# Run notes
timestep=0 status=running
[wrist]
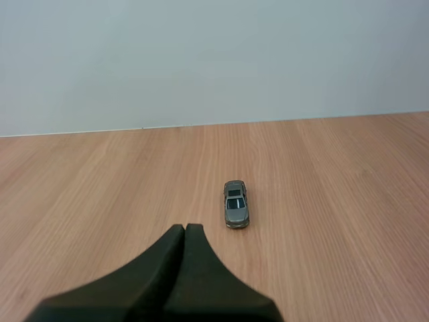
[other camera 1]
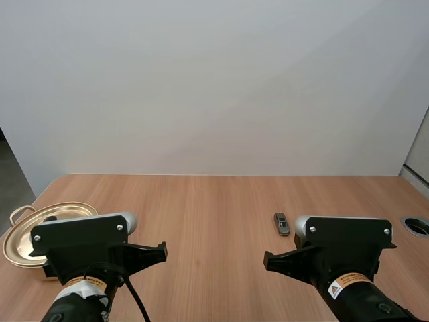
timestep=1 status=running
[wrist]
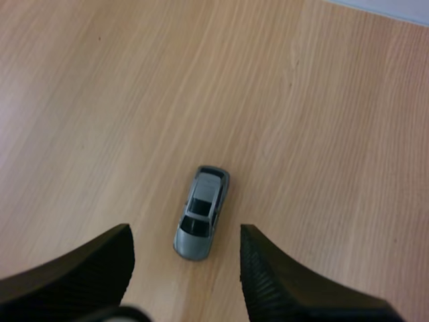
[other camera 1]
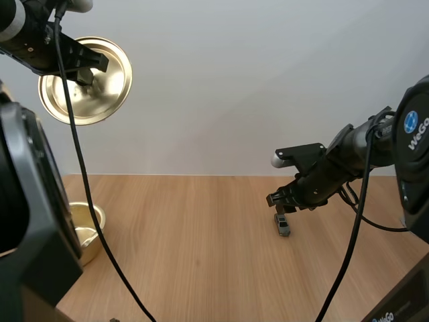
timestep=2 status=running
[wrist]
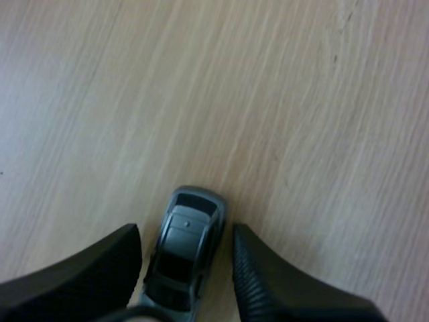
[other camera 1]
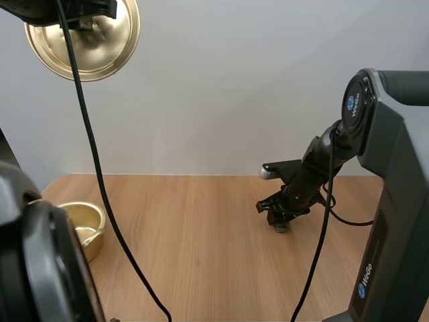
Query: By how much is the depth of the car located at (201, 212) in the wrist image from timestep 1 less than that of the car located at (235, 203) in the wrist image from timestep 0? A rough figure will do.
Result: 106 mm
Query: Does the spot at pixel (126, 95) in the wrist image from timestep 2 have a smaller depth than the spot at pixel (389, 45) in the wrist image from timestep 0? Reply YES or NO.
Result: YES
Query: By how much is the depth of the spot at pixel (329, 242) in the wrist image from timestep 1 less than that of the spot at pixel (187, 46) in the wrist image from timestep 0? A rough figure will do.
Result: 218 mm
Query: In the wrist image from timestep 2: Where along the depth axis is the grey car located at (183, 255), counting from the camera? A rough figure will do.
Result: 108 mm
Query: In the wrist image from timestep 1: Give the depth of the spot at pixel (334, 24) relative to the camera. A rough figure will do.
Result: 233 mm
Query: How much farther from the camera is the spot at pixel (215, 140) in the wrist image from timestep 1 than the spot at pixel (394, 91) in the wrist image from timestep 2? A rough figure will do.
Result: 88 mm
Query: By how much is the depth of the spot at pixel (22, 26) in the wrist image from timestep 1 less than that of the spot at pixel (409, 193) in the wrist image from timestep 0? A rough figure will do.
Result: 57 mm
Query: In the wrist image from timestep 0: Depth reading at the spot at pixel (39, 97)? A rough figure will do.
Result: 469 mm
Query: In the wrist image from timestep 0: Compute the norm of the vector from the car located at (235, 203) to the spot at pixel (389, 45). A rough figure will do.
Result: 353 mm
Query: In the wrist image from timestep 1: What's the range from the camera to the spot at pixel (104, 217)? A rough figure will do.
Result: 198 mm
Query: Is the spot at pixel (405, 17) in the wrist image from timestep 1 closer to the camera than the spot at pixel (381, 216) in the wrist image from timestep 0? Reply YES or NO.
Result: YES
